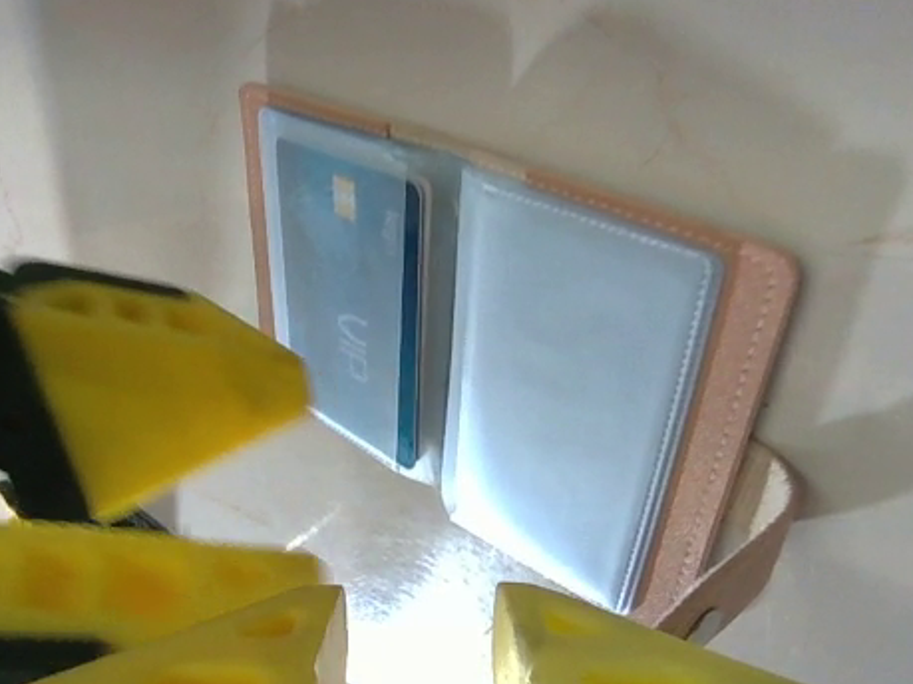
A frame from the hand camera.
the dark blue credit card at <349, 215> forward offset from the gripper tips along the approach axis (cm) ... 13.2
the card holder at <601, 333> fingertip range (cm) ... 8.4
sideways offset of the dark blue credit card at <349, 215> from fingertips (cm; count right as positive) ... -1.9
